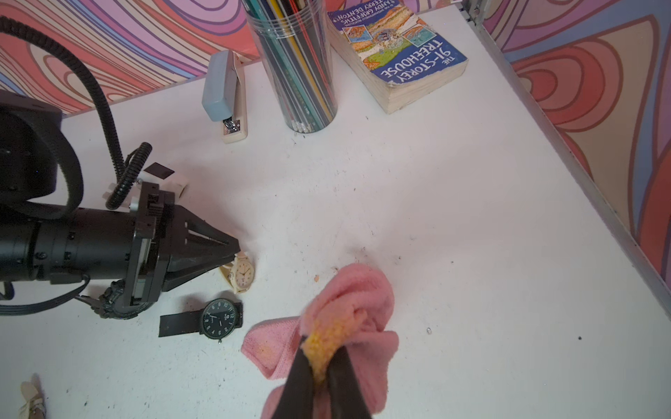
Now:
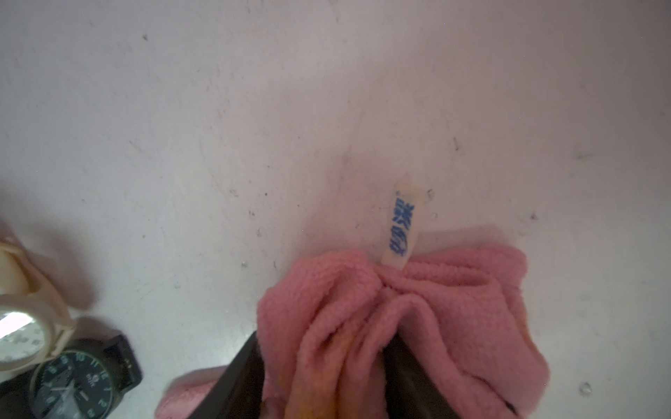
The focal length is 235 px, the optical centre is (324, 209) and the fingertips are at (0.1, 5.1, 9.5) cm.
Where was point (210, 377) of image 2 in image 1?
[270, 322]
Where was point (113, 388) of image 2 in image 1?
[232, 323]
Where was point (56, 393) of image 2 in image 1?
[210, 318]
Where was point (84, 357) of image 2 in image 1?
[227, 305]
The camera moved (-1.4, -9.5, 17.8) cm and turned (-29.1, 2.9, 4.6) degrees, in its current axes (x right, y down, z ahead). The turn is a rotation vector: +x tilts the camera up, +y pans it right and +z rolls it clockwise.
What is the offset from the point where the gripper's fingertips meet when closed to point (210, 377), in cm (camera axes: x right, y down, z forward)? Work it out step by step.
Same point in image 1: (270, 322)
Lens distortion: small
Without the rotation = (270, 322) rotated by (29.1, -2.9, -4.6) degrees = (267, 200)
Disparity in y = 200 - 377 = -177 px
Pixels from centre = 200 - 209 = -9 px
Depth = (focal length * move down - pixels from centre * move ahead) / disparity = (235 * (-9.5) - (-9) * 17.8) / (-177) = (-2232.5 - (-160.2)) / (-177) = -2072.3 / (-177) = 11.7 cm
Right of the camera ~ -5.7 cm
Down from the camera ~ 7.8 cm
From the fingertips = (right, down, depth) - fingertips = (-5.7, 7.8, 11.7) - (0.1, 5.1, 9.5) = (-5.8, 2.7, 2.2) cm
Between the fingers? no
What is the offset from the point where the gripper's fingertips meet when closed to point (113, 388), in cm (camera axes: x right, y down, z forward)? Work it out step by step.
Same point in image 1: (232, 323)
Lens distortion: small
Without the rotation = (232, 323) rotated by (29.1, -2.9, -4.6) degrees = (233, 203)
Disparity in y = 203 - 388 = -185 px
Pixels from centre = 203 - 209 = -6 px
Depth = (focal length * move down - pixels from centre * move ahead) / disparity = (235 * (-9.5) - (-6) * 17.8) / (-185) = (-2232.5 - (-106.8)) / (-185) = -2125.7 / (-185) = 11.5 cm
Right of the camera ~ -10.3 cm
Down from the camera ~ 8.2 cm
From the fingertips = (right, down, depth) - fingertips = (-10.3, 8.2, 11.5) - (0.1, 5.1, 9.5) = (-10.4, 3.1, 2.0) cm
Between the fingers? no
